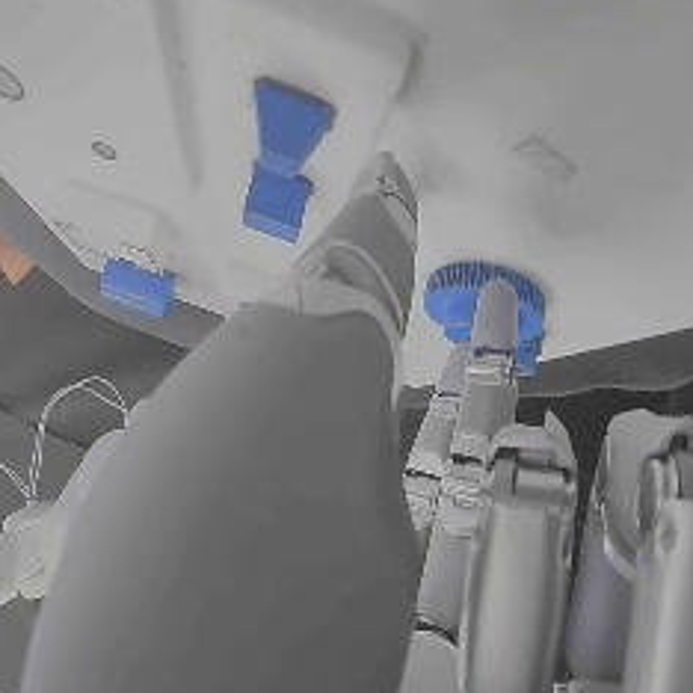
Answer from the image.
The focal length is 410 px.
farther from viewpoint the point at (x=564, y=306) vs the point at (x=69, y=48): the point at (x=564, y=306)
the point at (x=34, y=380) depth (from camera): 112.0cm
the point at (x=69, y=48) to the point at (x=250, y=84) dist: 6.4cm
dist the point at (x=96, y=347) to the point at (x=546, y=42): 131.6cm
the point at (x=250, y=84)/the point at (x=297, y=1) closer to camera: the point at (x=297, y=1)
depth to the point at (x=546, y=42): 8.0cm
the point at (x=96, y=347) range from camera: 110.1cm
